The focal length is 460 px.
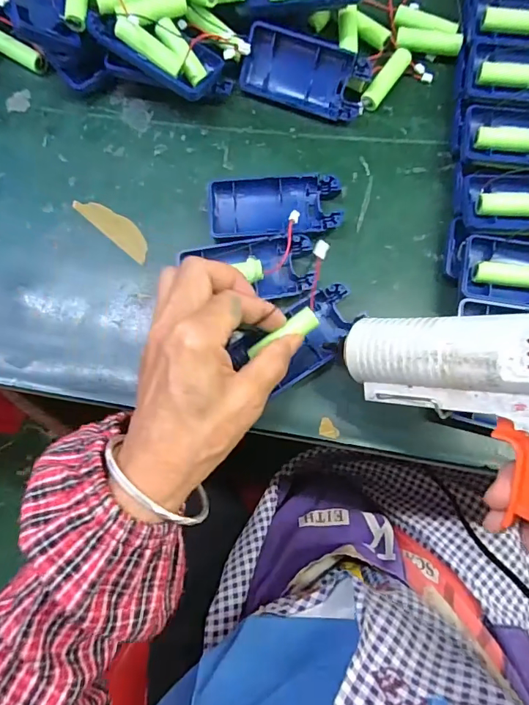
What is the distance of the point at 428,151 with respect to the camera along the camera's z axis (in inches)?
13.64

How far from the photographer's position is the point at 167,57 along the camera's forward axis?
12.47 inches

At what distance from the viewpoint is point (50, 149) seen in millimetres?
346

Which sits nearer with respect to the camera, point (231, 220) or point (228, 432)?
point (228, 432)

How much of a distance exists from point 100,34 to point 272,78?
125 mm

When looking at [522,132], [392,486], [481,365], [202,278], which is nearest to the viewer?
[481,365]

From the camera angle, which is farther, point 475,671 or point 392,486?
point 392,486

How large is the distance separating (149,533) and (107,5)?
340mm

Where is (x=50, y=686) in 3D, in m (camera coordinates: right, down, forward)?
(-0.112, 0.175, 0.239)

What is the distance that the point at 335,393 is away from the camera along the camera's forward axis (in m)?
0.32

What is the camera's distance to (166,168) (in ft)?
1.13

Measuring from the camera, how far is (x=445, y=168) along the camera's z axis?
34.2 cm

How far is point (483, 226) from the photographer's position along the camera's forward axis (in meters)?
0.31

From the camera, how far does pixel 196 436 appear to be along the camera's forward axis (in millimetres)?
223

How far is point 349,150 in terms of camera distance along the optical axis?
0.35m

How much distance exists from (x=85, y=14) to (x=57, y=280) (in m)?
0.18

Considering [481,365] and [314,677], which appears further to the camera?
[314,677]

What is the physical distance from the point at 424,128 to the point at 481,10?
8.6 cm

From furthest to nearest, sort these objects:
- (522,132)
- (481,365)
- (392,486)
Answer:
(392,486) → (522,132) → (481,365)

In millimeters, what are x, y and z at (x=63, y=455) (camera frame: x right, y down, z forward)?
(-117, 60, 264)

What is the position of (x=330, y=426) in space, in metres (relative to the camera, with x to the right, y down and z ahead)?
(0.044, 0.050, 0.309)

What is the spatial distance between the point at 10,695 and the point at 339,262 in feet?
1.04

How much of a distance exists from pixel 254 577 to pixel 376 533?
0.15 m
